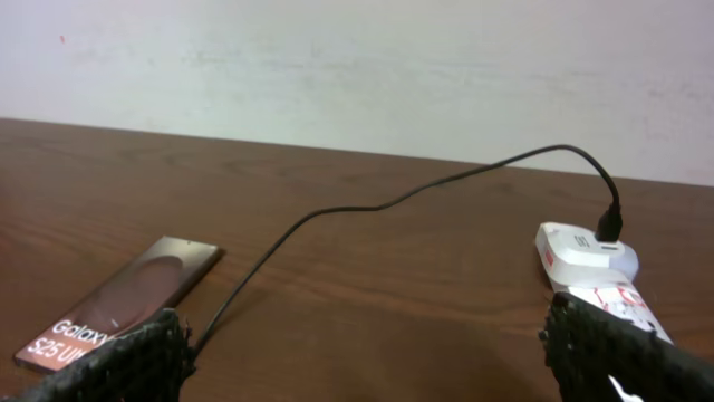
**Quick one: depth of the pale wall at <357, 67>, in m? Number only.**
0.548

**Quick one: depth of the point at <135, 128>, in m? Number only.**
0.701

**Quick one: depth of the point at <259, 164>, in m? Number only.**
0.574

